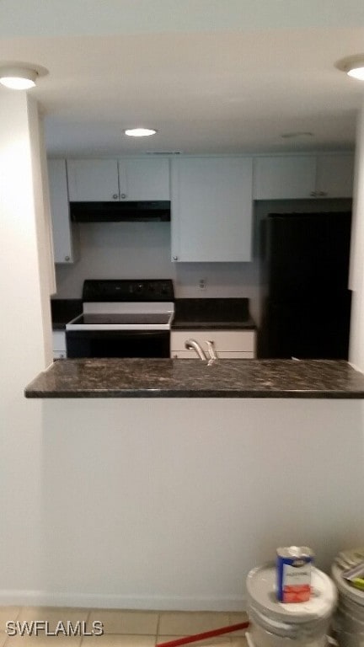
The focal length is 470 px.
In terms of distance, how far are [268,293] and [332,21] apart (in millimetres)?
2012

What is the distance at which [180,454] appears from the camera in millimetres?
1846

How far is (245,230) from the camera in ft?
11.3

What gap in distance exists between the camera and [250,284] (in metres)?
3.84

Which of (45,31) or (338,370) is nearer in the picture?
(45,31)

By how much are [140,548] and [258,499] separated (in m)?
0.52

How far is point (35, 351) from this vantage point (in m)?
1.83

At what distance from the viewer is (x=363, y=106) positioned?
178 cm

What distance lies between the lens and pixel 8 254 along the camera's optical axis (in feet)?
5.80

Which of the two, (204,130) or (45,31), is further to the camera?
(204,130)

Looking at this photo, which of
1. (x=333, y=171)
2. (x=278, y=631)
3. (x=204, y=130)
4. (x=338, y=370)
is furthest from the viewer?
(x=333, y=171)

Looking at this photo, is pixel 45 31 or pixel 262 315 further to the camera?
pixel 262 315

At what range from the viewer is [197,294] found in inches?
152

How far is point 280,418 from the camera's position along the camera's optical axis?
1796 millimetres

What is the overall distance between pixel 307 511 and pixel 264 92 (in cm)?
158

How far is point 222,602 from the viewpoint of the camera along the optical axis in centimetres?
193

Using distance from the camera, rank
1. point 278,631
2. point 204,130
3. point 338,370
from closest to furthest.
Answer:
1. point 278,631
2. point 338,370
3. point 204,130

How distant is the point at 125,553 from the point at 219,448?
0.60 metres

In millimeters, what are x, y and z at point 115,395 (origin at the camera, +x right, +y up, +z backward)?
(-228, -248, -1630)

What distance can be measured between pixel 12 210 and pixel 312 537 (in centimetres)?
170

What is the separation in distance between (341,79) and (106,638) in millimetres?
2177

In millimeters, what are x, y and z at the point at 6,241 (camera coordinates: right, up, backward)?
(-652, 305, -1756)

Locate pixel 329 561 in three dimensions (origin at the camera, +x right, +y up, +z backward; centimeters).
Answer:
(59, -95, -189)
